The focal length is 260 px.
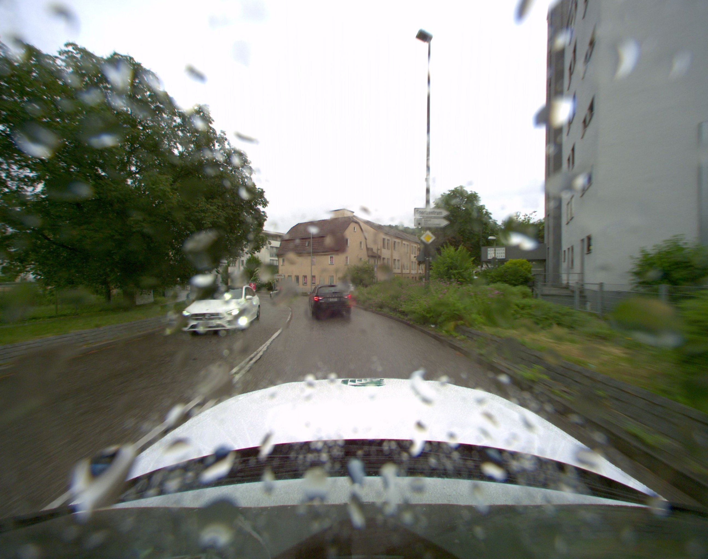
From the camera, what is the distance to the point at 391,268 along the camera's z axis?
5355 cm

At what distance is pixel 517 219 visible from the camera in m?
52.1

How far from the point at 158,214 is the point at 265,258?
48560mm

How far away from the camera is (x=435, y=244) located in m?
26.7

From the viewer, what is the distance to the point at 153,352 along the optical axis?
6.08 metres

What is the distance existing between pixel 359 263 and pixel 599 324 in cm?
3869

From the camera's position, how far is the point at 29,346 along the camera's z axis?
17.6ft

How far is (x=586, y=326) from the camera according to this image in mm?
5311

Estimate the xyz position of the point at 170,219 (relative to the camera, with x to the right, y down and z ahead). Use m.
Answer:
(-8.70, -2.67, 12.23)

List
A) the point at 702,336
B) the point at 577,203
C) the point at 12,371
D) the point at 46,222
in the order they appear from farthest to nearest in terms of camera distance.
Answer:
the point at 577,203
the point at 46,222
the point at 12,371
the point at 702,336

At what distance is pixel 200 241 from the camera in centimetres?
2163

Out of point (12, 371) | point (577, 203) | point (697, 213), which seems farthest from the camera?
point (577, 203)

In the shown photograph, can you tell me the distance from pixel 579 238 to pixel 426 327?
1111 cm

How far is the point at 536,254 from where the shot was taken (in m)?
24.6

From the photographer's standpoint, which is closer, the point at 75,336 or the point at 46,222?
the point at 75,336

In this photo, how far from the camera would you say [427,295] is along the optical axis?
27.6ft

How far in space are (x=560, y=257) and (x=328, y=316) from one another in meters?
17.7

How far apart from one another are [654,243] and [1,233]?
22502mm

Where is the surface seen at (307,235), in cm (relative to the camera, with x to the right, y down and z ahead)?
(-848, -682, 4359)

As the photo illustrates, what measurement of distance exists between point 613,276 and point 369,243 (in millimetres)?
42155

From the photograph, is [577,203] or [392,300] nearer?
[392,300]

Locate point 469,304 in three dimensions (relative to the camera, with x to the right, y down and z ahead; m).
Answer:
(2.84, 0.68, 6.84)

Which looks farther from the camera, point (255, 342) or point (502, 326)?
point (255, 342)
